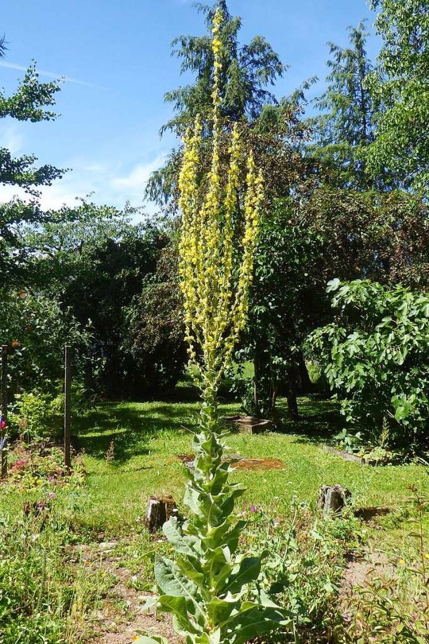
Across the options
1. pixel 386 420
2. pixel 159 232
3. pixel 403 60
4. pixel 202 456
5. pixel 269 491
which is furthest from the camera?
pixel 159 232

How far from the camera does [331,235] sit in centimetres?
775

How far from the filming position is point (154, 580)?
10.8 ft

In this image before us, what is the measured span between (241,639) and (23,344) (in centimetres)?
698

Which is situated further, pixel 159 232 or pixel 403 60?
pixel 159 232

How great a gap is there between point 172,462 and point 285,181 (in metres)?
5.17

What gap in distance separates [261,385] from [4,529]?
238 inches

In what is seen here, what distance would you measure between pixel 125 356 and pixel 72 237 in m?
3.66

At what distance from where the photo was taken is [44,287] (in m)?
10.9

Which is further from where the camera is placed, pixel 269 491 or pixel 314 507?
pixel 269 491

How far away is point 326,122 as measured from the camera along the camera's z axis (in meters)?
17.3

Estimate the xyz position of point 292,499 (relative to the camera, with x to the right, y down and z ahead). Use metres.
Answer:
(0.53, 1.20, 3.45)

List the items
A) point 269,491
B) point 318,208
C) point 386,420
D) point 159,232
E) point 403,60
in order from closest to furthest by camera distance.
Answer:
point 269,491
point 386,420
point 318,208
point 403,60
point 159,232

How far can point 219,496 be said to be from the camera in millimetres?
2115

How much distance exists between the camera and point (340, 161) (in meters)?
16.4

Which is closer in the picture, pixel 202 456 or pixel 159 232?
pixel 202 456

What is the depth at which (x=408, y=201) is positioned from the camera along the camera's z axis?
33.0 feet

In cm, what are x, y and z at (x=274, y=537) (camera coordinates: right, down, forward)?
(38, 137, 325)

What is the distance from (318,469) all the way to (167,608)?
13.0 feet

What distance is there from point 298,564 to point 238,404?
926 centimetres

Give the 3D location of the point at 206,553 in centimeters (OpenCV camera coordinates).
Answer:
(-3, 94, 208)

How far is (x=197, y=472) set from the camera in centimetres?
223

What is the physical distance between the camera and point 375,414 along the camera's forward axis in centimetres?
640
